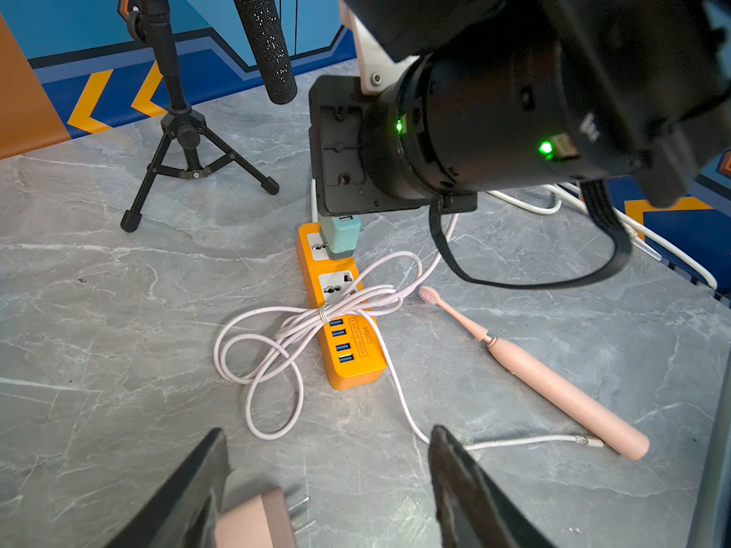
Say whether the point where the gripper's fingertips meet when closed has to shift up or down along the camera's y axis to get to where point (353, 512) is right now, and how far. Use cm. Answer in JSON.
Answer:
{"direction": "down", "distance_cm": 11.5}

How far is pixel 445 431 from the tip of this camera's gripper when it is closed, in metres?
0.04

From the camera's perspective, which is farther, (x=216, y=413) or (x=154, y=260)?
(x=154, y=260)

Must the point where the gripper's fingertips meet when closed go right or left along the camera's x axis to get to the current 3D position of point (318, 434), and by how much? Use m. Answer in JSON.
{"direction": "left", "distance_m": 0.028}

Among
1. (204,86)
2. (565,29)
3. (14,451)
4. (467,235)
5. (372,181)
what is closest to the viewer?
(565,29)

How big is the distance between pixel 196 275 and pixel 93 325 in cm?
9.4

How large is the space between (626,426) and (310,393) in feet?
0.90

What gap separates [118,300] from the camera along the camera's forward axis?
263 mm

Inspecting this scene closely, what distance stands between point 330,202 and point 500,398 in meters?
0.25

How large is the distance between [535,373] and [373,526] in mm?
191

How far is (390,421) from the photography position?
0.887 feet

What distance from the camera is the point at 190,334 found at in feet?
0.87

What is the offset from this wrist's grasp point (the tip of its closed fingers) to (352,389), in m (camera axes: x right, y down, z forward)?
(-0.002, 0.047, 0.181)

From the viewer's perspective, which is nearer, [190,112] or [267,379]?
[267,379]

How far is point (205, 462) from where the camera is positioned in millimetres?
73

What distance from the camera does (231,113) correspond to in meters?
0.45

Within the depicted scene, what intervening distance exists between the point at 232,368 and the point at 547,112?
0.873 feet

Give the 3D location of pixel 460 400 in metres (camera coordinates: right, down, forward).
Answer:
(0.084, 0.108, 0.296)

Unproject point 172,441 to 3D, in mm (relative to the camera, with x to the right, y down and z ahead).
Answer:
(-147, 120, 220)

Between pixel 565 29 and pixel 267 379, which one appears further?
pixel 267 379

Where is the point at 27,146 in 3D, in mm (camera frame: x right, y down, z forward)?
(-436, -154, 343)

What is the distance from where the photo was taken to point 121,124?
0.41 m

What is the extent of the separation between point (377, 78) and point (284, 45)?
0.820 feet

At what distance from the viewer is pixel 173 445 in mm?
219

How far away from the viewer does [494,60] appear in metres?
0.09

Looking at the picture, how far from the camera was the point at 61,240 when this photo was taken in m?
0.28

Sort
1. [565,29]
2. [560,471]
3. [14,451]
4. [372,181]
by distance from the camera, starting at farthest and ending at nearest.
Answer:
[560,471] → [14,451] → [372,181] → [565,29]
